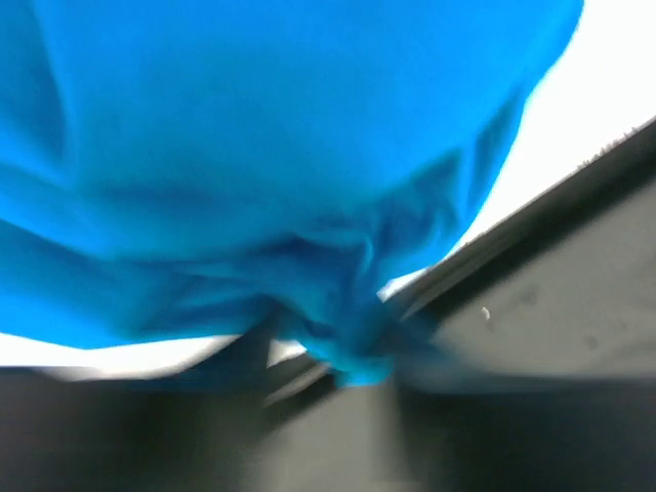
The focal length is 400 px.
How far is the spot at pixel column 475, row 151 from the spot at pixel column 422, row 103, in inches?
1.0 in
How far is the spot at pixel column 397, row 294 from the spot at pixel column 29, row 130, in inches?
5.1 in
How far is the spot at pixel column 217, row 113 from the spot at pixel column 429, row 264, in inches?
3.5 in
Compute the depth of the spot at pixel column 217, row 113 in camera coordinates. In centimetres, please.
10.8 cm
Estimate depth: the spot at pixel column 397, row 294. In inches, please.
6.4 in
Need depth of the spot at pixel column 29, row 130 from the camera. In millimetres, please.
103 mm
